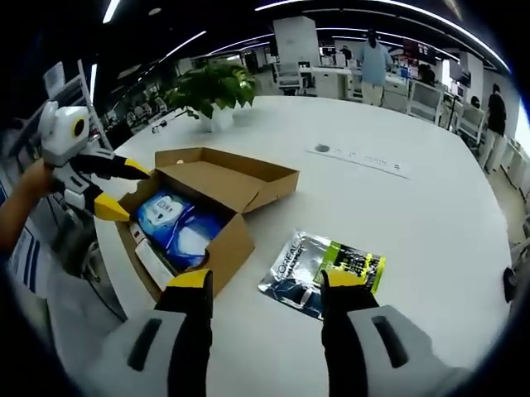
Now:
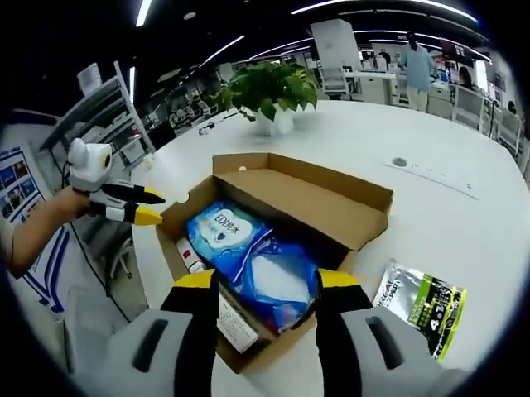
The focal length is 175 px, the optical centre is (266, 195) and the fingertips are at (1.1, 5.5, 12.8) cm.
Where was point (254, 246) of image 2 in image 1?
[180, 219]
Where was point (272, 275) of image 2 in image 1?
[191, 239]
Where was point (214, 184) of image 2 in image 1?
[158, 176]
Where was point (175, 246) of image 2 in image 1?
[129, 230]
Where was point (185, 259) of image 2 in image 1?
[135, 238]
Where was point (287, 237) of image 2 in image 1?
[205, 211]
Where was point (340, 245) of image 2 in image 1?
[231, 210]
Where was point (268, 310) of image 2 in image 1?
[185, 262]
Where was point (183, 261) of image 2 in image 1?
[134, 240]
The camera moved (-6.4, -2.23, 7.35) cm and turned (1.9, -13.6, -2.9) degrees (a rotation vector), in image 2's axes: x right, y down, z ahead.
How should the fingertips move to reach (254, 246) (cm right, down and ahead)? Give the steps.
In image 1: (180, 219)
Lens distortion: too large to triangulate
Depth ≈ 22.9 cm
Right of the camera = (x - centre x) * depth / focal length = (254 - 266) * 22.9 / 175 = -1.6 cm
Down from the camera = (y - centre y) * depth / focal length = (246 - 195) * 22.9 / 175 = 6.7 cm
Offset = (right, down, depth) - fingertips = (-1.6, 6.7, 22.9) - (1.1, 5.5, 12.8) = (-2.7, 1.2, 10.1) cm
Between the fingers? no
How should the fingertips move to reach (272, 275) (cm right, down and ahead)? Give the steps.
In image 1: (191, 239)
Lens distortion: too large to triangulate
Depth ≈ 18.9 cm
Right of the camera ≈ 0.7 cm
Down from the camera ≈ 9.4 cm
Offset = (right, down, depth) - fingertips = (0.7, 9.4, 18.9) - (1.1, 5.5, 12.8) = (-0.4, 3.9, 6.1) cm
Between the fingers? no
